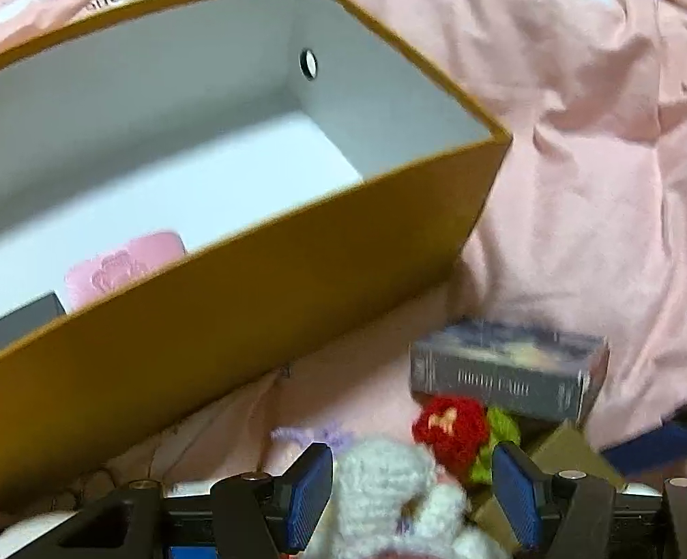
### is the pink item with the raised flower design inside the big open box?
yes, it's sitting inside the big open box.

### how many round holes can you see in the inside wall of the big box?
there's one round hole visible.

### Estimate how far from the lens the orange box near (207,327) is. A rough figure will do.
Roughly 20 centimeters.

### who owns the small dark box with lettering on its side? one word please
unknown

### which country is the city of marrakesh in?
morocco

